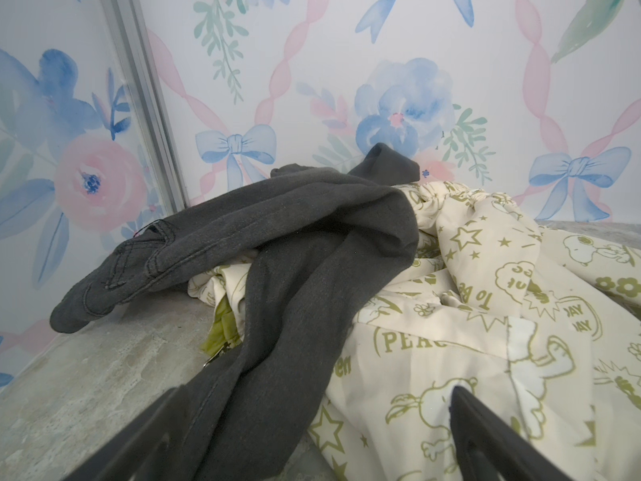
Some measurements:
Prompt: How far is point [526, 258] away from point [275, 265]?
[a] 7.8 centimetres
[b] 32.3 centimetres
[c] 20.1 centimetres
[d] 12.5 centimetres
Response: c

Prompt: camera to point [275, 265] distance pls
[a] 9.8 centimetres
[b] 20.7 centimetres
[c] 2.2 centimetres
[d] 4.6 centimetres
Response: b

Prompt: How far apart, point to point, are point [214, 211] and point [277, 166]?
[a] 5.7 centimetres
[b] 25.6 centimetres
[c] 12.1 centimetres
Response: b

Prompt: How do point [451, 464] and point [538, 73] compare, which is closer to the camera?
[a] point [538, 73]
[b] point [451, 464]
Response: b

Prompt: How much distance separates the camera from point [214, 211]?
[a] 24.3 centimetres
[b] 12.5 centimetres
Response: a

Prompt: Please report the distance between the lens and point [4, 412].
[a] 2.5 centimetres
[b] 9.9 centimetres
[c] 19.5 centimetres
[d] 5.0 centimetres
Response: c

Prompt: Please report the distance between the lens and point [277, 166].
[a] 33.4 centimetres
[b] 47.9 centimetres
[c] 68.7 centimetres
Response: b

